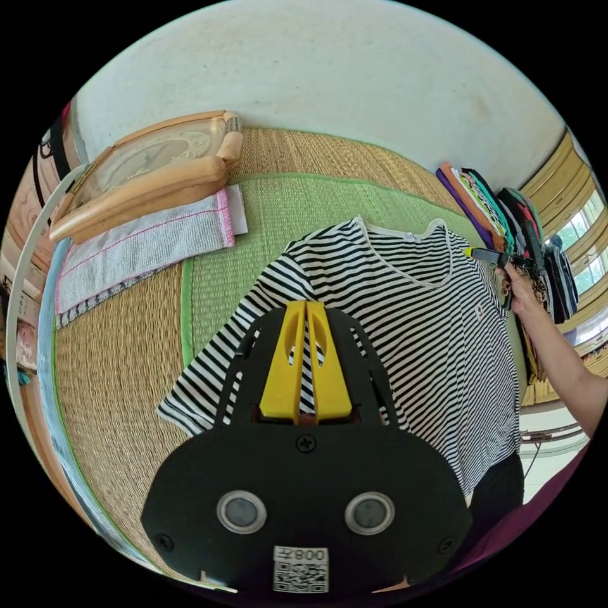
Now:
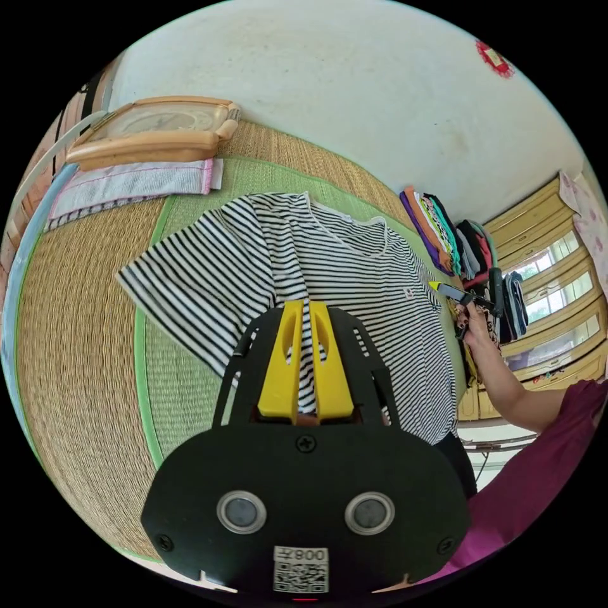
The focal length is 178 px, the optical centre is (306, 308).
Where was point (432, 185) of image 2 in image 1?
[466, 157]
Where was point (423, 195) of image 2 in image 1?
[461, 170]
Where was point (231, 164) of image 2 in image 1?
[251, 189]
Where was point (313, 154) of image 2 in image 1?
[340, 149]
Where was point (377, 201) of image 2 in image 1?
[421, 190]
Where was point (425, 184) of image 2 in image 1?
[459, 157]
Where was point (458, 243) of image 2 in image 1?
[510, 223]
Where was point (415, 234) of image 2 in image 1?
[464, 217]
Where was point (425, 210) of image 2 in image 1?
[469, 188]
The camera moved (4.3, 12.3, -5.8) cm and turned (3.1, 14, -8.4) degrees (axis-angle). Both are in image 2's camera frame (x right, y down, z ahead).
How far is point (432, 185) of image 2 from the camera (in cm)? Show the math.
In image 1: (466, 157)
Lens distortion: too large to triangulate
Estimated depth: about 89.0 cm
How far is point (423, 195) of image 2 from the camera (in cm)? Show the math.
In image 1: (461, 170)
Lens distortion: too large to triangulate
Estimated depth: about 86.4 cm
